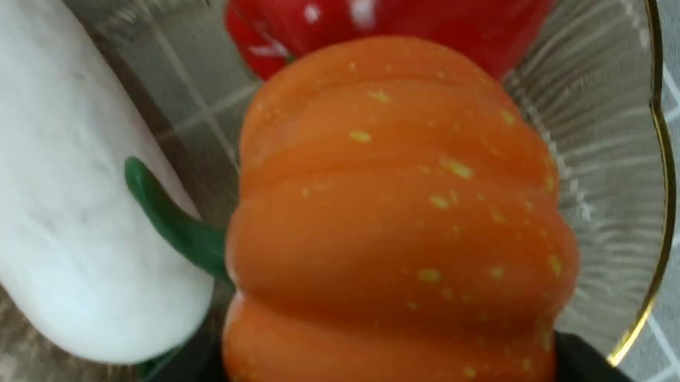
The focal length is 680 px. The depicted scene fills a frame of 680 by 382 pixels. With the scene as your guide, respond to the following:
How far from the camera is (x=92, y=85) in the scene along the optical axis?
17.0 centimetres

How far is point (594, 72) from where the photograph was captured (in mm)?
209

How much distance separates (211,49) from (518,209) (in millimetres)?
149

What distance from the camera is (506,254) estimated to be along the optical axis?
0.287ft

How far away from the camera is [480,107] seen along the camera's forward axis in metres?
0.098

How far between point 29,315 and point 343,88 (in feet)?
0.364

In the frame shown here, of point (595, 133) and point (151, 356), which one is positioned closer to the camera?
point (151, 356)

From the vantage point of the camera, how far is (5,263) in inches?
6.47

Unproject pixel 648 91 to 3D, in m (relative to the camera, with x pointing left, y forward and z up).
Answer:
(-0.092, 0.202, 0.030)

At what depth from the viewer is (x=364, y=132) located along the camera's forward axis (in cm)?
9.3

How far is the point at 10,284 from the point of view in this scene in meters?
0.167

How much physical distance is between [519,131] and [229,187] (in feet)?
0.431

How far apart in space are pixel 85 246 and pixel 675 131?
0.200 metres

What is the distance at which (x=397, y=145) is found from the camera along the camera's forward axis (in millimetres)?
92

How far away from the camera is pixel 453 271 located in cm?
8.6

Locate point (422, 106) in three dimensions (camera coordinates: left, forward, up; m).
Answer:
(-0.012, 0.095, 0.012)

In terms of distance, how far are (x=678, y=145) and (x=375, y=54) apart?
6.93 inches

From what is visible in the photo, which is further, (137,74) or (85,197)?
(137,74)

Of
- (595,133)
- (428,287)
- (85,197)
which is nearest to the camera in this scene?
(428,287)

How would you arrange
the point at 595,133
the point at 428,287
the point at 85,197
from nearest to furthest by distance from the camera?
the point at 428,287 < the point at 85,197 < the point at 595,133

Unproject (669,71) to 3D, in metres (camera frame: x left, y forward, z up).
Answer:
(-0.118, 0.244, 0.043)

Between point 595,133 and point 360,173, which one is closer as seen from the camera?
point 360,173

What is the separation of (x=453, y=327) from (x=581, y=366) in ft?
0.080
